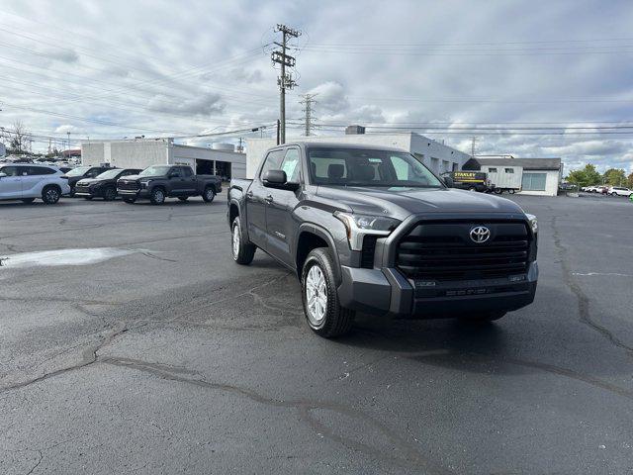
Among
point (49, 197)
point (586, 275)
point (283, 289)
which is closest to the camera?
point (283, 289)

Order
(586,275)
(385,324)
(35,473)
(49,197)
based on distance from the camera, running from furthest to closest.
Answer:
(49,197), (586,275), (385,324), (35,473)

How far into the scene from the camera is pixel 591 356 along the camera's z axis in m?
4.17

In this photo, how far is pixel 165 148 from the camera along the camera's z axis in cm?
5241

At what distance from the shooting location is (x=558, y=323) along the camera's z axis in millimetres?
5102

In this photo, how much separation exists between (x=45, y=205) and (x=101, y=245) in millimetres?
11801

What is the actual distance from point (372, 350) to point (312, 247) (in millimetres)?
1264

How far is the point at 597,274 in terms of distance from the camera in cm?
779

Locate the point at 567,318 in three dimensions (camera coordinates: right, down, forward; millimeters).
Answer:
(2869, 922, 5297)

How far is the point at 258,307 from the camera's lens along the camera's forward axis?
540cm

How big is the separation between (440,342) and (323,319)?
44.8 inches

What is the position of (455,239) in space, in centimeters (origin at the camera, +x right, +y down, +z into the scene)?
(113, 2, 375)

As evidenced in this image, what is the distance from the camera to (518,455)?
2.71m

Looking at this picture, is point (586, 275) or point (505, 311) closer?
point (505, 311)

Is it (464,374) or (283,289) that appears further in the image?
(283,289)

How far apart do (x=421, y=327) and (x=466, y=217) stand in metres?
1.50

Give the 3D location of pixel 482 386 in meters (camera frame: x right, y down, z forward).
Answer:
(1.27, 1.14, 3.55)

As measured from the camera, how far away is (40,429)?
283cm

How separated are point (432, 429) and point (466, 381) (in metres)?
0.80

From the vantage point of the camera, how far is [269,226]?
601 centimetres

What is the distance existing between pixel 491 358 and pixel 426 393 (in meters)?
0.96

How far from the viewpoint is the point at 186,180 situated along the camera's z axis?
21.8m

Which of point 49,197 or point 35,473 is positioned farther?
point 49,197
